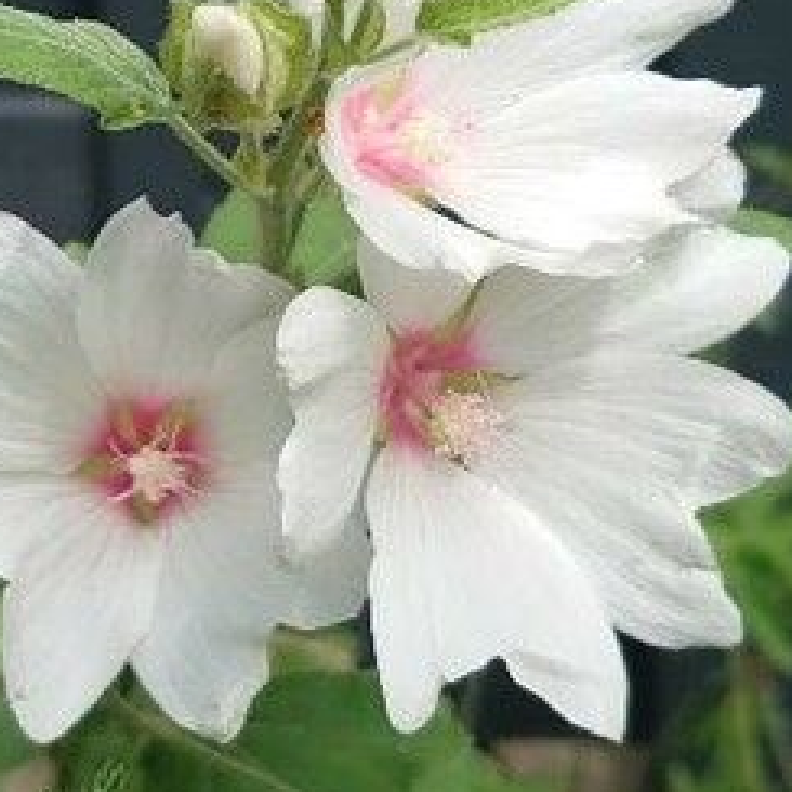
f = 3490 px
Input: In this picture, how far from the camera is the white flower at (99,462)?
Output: approx. 52.0 centimeters
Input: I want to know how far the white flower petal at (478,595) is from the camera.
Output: approx. 49.3 centimeters
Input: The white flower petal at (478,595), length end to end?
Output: approx. 4.8 centimeters
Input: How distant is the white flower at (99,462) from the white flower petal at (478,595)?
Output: approx. 6.3 centimeters
